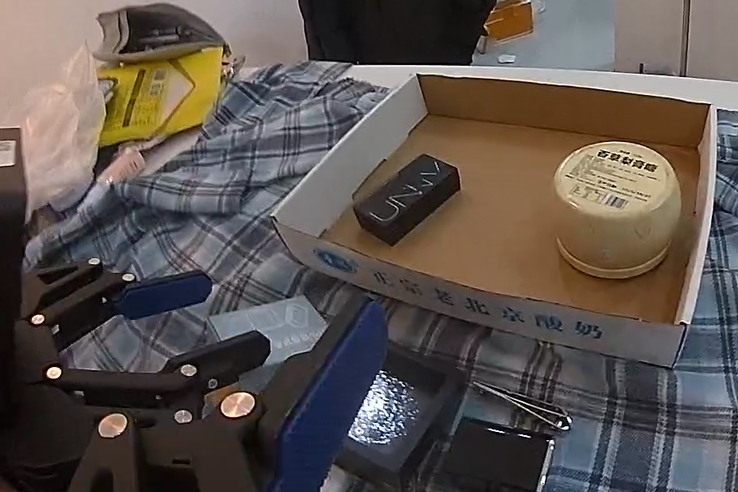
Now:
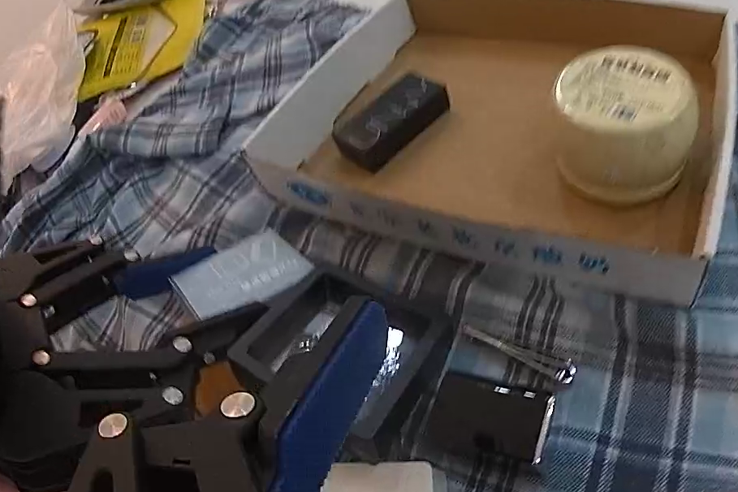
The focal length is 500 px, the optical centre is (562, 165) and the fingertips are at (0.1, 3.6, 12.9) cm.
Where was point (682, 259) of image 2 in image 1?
[665, 326]
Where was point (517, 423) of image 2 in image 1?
[520, 460]
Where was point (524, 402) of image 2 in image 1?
[526, 442]
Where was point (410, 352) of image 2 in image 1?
[427, 404]
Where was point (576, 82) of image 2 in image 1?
[575, 172]
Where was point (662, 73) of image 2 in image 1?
[650, 165]
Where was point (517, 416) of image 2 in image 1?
[520, 454]
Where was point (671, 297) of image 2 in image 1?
[655, 359]
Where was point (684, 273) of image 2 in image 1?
[667, 338]
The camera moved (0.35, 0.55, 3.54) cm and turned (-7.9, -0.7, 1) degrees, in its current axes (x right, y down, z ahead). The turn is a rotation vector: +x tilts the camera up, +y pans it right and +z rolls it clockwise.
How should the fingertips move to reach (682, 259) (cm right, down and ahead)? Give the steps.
Match in image 1: (665, 326)
Lens distortion: too large to triangulate
Depth ≈ 17.5 cm
Right of the camera = (x - centre x) × depth / focal length = (682 - 562) × 17.5 / 500 = 4.2 cm
Down from the camera = (y - centre y) × depth / focal length = (259 - 165) × 17.5 / 500 = 3.3 cm
Offset = (right, down, depth) - fingertips = (4.2, 3.3, 17.5) - (0.1, 3.6, 12.9) = (4.1, -0.3, 4.6) cm
Would closing now pinch that exact spot? no
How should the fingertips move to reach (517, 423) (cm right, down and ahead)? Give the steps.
Match in image 1: (520, 460)
Lens distortion: too large to triangulate
Depth ≈ 15.0 cm
Right of the camera ≈ -1.5 cm
Down from the camera ≈ 8.6 cm
Offset = (right, down, depth) - fingertips = (-1.5, 8.6, 15.0) - (0.1, 3.6, 12.9) = (-1.6, 5.0, 2.1) cm
Would closing now pinch that exact spot? no
